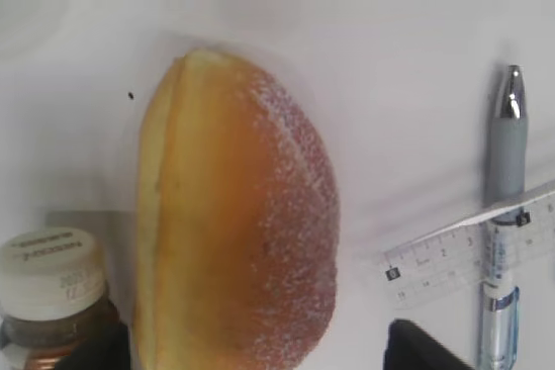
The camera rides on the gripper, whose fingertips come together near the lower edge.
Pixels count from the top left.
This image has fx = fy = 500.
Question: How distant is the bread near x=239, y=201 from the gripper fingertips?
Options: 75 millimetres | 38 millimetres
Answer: 38 millimetres

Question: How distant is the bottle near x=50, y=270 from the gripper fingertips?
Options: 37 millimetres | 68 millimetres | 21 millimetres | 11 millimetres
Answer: 68 millimetres

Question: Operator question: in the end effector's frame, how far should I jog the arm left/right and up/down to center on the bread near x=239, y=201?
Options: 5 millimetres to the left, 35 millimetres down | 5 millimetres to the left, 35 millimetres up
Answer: 5 millimetres to the left, 35 millimetres up

